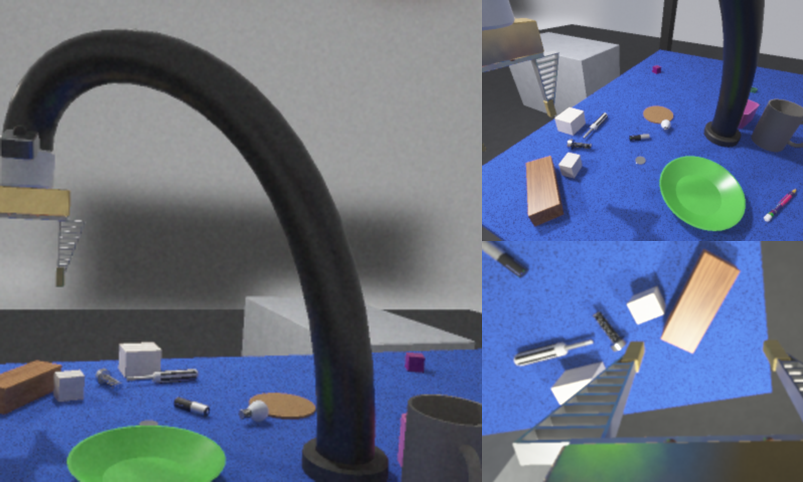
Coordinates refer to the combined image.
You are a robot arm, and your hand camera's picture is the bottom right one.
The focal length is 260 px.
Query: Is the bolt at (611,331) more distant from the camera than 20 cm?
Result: Yes
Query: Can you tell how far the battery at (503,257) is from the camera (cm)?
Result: 31.1 cm
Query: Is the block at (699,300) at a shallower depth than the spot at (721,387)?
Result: Yes
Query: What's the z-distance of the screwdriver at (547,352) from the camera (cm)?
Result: 36.3 cm
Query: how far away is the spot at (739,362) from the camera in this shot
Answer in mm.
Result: 341 mm
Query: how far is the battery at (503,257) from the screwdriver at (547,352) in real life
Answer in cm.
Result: 12.1 cm
